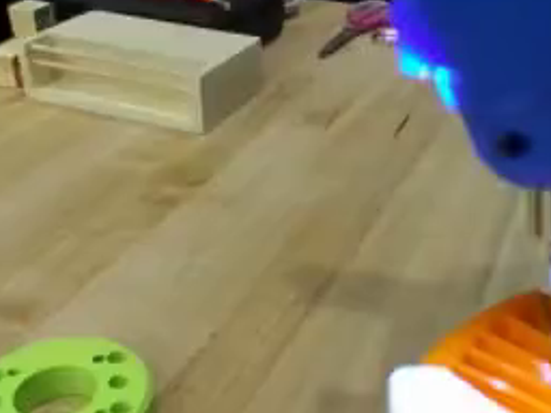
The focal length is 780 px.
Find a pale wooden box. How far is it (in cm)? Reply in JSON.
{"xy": [156, 72], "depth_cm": 66.6}
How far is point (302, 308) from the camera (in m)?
0.465
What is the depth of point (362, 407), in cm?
39.8
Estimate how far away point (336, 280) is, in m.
0.490
